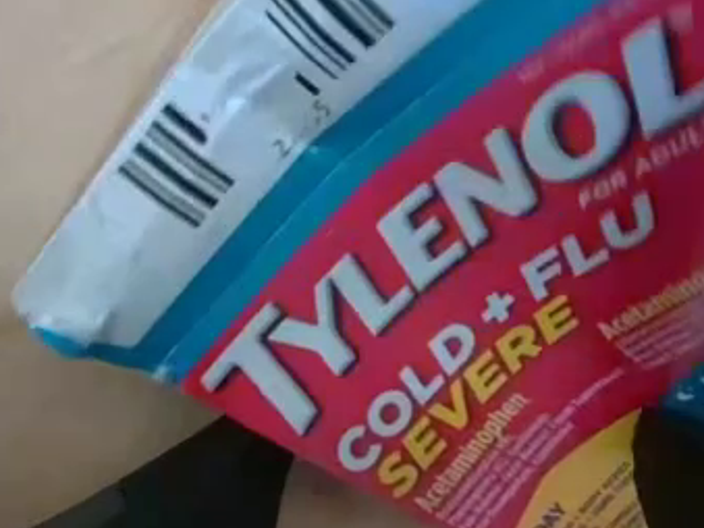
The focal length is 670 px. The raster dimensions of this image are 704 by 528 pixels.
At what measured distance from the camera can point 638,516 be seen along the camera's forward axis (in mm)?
103

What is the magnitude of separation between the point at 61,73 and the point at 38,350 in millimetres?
35

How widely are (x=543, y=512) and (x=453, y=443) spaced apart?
0.022 meters

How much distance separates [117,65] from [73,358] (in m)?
0.039

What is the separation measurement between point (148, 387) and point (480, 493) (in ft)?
0.160

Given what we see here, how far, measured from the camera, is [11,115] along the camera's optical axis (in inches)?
3.43

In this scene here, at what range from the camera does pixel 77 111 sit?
0.297ft

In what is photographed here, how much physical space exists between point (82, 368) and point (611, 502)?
0.080 m

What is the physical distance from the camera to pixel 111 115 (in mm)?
92

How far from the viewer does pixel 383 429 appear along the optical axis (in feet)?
0.282

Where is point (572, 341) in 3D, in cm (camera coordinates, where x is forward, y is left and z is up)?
(8.7, -2.9, -1.0)

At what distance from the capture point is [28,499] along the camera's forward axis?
0.280 feet

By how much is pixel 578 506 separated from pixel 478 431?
0.025 meters

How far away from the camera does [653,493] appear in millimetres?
94

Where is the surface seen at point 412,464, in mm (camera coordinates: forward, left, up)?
(89, -8, -27)

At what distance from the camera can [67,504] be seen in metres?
0.087

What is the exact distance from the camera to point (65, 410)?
88 mm

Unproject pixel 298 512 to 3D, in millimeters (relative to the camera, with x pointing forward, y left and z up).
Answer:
(101, 8, -38)
